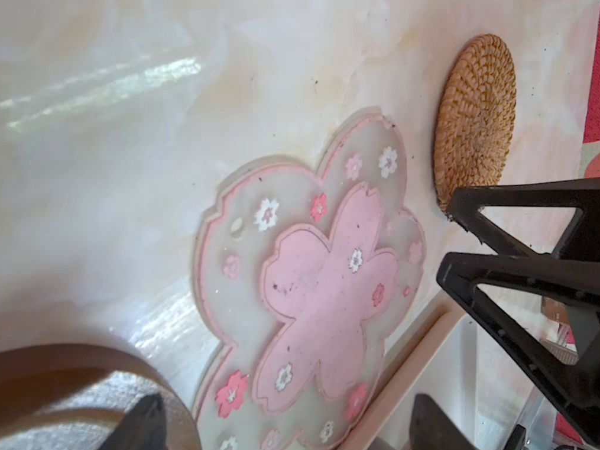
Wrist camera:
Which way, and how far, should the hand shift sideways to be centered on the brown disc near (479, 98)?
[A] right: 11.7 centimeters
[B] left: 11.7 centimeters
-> [A] right: 11.7 centimeters
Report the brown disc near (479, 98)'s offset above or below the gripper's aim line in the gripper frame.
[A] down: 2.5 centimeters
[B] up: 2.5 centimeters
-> [B] up: 2.5 centimeters
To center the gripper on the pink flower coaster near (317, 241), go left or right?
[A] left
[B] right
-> [B] right
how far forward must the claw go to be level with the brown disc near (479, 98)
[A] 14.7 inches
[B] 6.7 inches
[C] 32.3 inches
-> [B] 6.7 inches
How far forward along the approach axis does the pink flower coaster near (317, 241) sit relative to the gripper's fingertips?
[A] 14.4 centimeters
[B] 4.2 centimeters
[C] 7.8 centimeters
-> [C] 7.8 centimeters
